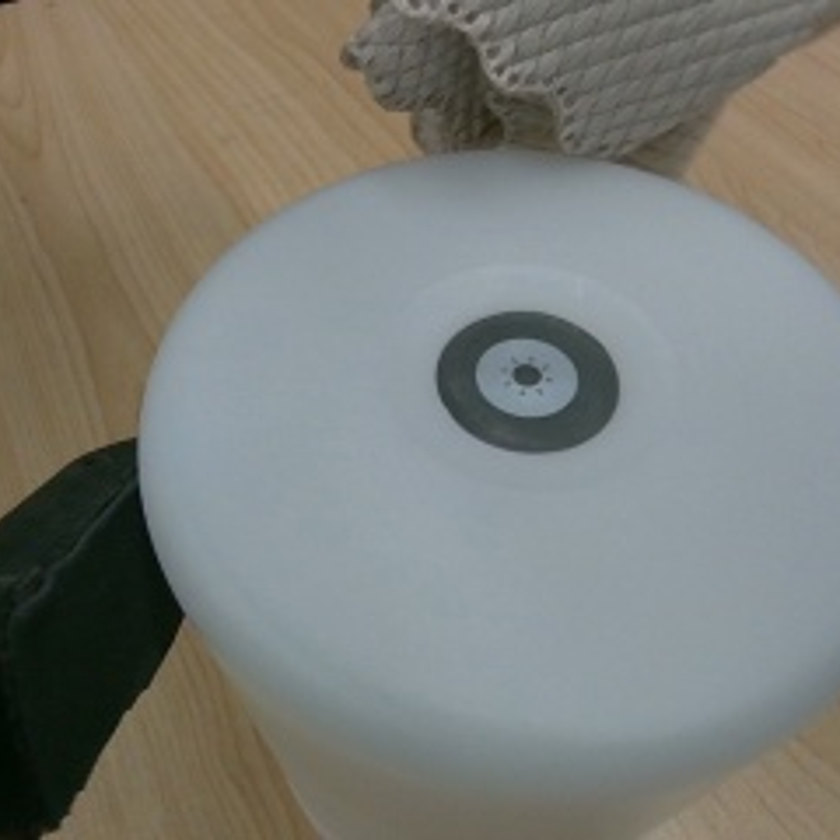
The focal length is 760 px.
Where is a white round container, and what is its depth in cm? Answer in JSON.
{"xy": [533, 474], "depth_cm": 6.8}
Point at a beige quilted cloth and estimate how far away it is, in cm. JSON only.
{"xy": [582, 78], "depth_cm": 10.0}
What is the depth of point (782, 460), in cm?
7.1
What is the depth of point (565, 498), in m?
0.067
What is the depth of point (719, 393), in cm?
7.4
